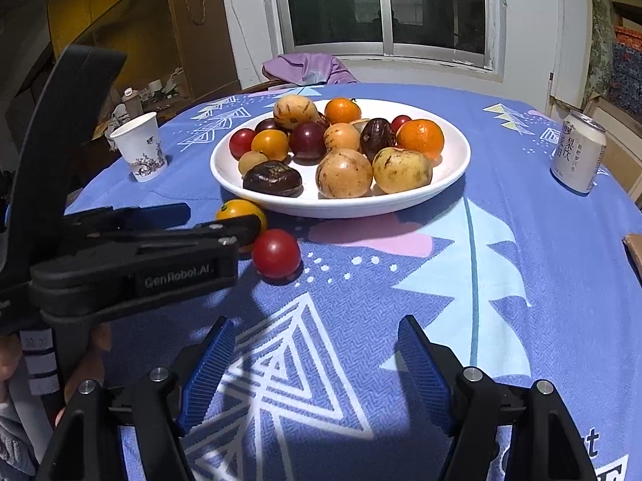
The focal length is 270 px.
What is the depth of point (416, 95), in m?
0.437
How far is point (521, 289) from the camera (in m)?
0.138
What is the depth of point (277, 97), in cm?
50.0
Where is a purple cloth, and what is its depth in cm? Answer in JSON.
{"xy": [312, 68], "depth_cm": 92.9}
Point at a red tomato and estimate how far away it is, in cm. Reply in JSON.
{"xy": [276, 253], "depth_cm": 16.1}
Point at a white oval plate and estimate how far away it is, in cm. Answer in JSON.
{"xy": [450, 177], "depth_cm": 17.6}
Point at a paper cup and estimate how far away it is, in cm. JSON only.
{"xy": [140, 152], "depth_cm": 28.9}
